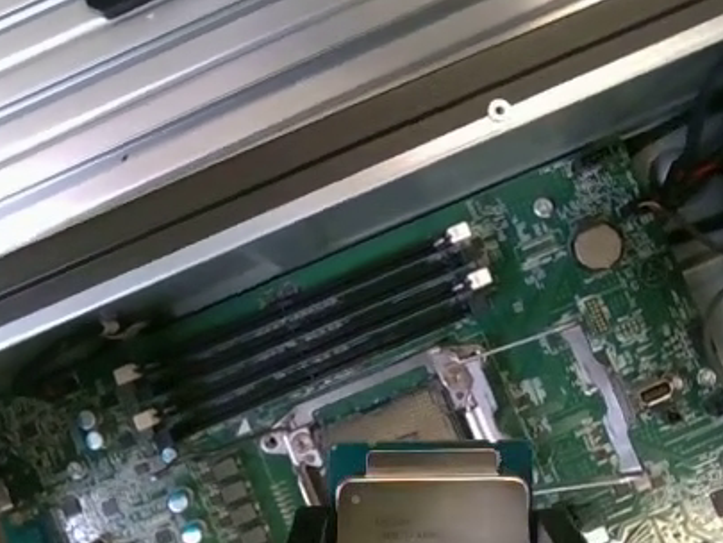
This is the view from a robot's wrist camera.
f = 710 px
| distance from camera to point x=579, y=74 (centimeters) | 16 |
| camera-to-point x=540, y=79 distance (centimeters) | 16 |
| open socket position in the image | x=409, y=409 |
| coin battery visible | Yes. |
